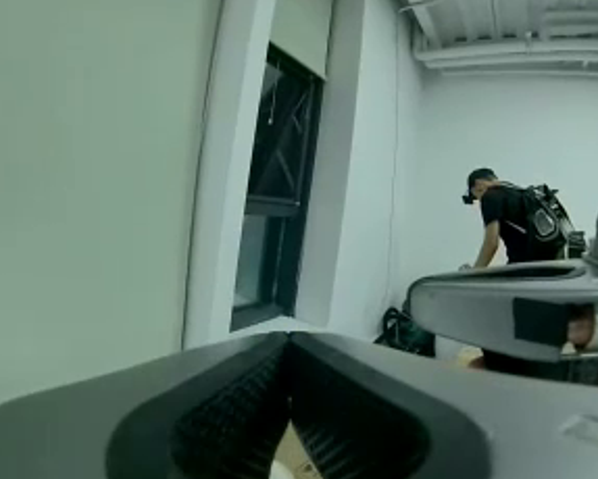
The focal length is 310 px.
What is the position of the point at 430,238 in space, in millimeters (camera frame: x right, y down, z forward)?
(1228, 13, 2844)

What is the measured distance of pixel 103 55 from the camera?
71.5 centimetres

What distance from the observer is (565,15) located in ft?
5.549

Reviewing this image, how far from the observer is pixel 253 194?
1659mm

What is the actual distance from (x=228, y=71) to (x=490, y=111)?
101.90 inches

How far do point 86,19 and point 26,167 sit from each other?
0.446 meters

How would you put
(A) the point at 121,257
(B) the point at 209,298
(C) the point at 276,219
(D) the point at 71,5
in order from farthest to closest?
1. (C) the point at 276,219
2. (B) the point at 209,298
3. (A) the point at 121,257
4. (D) the point at 71,5

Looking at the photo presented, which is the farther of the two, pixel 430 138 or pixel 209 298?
pixel 430 138

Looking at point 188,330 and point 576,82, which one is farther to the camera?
point 576,82

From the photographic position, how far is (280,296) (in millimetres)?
1927

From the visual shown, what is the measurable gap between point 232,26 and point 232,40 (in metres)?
0.067

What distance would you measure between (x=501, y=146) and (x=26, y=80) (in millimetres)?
3180

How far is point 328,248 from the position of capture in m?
1.757

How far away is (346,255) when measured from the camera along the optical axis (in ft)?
5.944

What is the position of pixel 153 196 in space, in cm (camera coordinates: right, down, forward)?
(-48.0, -13.1, 97.1)

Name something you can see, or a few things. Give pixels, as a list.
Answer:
- person (519, 219)

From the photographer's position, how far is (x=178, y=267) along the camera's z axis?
111.1 centimetres

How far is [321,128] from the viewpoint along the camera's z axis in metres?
1.735
